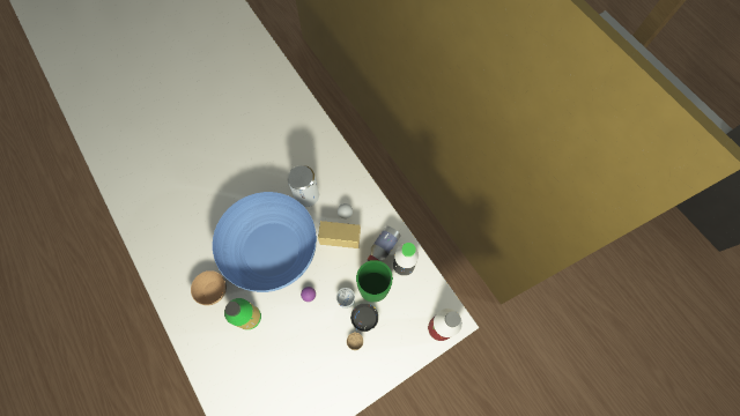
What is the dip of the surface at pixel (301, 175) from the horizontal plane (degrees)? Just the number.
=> 0
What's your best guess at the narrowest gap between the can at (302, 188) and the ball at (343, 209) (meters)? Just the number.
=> 0.06
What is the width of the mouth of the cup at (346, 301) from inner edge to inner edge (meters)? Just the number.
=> 0.04
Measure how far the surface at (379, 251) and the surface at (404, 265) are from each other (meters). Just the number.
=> 0.10
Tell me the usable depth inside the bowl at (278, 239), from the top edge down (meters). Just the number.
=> 0.08
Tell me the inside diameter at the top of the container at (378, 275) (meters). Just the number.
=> 0.07
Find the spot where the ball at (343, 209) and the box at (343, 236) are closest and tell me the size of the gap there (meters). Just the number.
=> 0.03
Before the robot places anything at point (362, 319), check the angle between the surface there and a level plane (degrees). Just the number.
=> 1
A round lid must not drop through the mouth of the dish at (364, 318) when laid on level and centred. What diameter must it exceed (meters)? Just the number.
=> 0.06
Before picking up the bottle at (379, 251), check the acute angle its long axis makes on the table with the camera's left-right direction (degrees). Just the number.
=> 56
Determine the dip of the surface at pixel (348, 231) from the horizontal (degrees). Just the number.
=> 0
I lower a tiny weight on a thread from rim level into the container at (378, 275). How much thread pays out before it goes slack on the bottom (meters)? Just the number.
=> 0.09
